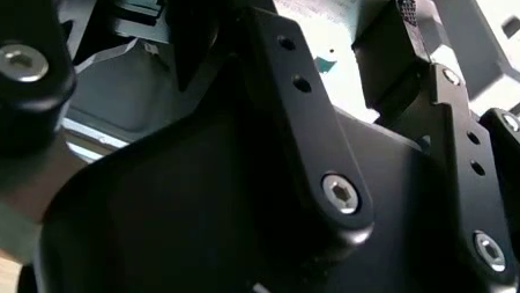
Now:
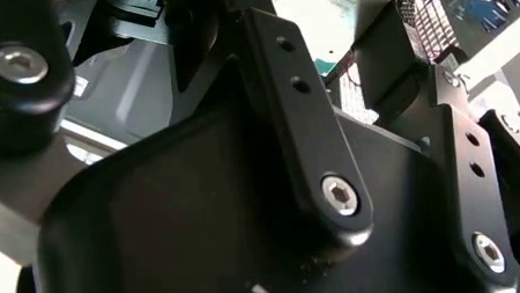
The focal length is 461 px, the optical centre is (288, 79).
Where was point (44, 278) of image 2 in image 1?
on the gripper
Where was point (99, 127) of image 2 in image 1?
out of view
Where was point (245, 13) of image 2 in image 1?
on the gripper
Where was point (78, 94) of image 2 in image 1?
out of view
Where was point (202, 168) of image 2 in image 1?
on the gripper
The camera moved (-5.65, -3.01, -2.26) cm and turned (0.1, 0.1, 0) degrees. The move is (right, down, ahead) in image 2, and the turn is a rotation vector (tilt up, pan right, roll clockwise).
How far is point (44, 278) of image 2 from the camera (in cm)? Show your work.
Match in image 1: it moves with the camera, so can't triangulate
Depth by eye ~ 5.7 cm
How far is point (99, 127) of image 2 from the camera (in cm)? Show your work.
Match in image 1: out of view, so can't triangulate
Depth by eye ~ 28.6 cm
